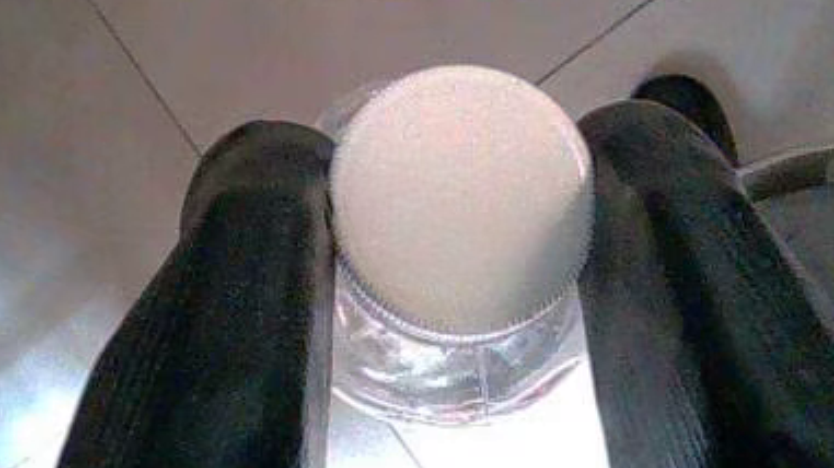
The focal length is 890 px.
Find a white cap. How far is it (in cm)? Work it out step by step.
Pixel: (460, 167)
Opposite edges: (461, 66), (461, 335)
Span in pixels = 335 - 66 = 269 px
Physical span: about 2.8 cm
Depth = focal length * physical span / span in pixels = 890 * 2.8 / 269 = 9.3 cm
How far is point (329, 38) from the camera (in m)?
0.668
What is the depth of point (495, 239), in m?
0.087
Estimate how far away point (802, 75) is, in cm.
59.3
